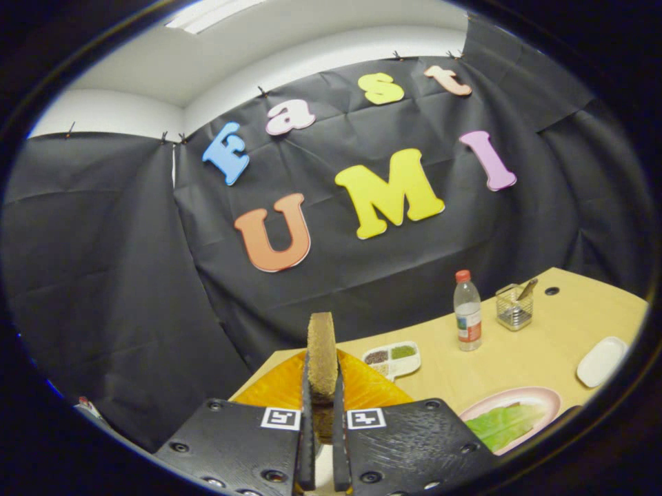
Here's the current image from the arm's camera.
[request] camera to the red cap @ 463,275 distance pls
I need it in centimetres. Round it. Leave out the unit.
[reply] 42
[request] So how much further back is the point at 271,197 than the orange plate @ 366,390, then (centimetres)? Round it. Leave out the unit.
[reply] 79
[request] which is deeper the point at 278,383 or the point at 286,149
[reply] point at 286,149
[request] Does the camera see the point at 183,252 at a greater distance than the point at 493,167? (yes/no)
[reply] yes
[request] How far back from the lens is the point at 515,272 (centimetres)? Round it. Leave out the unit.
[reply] 70
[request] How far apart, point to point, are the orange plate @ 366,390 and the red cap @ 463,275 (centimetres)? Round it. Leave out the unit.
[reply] 43
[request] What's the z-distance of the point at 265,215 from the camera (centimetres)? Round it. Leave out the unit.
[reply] 87
